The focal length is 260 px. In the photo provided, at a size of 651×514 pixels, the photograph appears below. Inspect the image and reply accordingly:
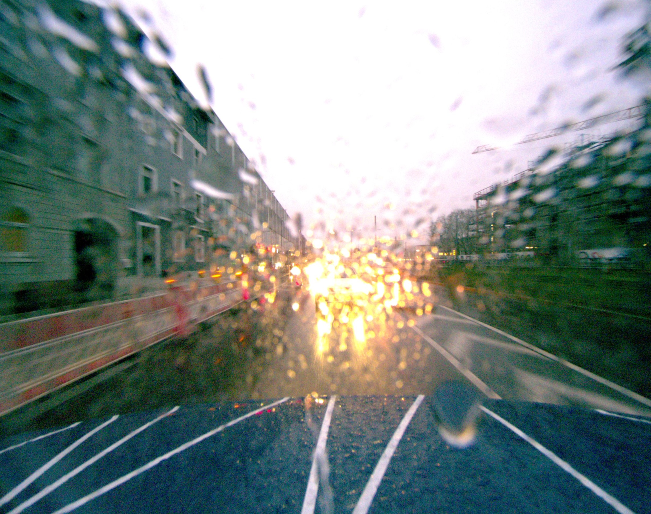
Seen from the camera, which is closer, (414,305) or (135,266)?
(414,305)

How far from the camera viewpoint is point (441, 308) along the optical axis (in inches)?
327

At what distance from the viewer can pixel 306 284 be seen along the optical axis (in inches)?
664

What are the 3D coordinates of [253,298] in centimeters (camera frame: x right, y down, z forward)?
(-275, 164, 1012)

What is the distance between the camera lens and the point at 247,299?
9941 mm

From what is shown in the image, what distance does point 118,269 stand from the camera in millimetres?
14113

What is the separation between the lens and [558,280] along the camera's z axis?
664 inches

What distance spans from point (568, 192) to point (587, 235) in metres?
8.93

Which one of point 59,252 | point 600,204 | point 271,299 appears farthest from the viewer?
point 600,204

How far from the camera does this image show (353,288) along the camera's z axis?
399 inches

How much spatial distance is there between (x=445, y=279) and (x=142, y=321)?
1788 cm

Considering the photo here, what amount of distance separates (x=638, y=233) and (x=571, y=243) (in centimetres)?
4780

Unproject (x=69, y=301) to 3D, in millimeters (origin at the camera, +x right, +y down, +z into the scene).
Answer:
(-10679, 1873, 11207)

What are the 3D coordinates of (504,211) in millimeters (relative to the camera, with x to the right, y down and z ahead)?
(45016, -11405, 64022)

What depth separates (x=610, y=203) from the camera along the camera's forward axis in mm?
40131

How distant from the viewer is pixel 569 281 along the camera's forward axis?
15.8 meters

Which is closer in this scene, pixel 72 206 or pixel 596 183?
pixel 72 206

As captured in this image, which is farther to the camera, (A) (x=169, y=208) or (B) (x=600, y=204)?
(B) (x=600, y=204)

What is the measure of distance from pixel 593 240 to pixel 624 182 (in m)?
8.98

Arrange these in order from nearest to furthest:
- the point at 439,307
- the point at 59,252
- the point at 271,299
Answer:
the point at 439,307, the point at 271,299, the point at 59,252

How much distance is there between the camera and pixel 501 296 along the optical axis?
1009 cm

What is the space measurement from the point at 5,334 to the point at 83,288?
1012 centimetres

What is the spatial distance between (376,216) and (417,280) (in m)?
29.8
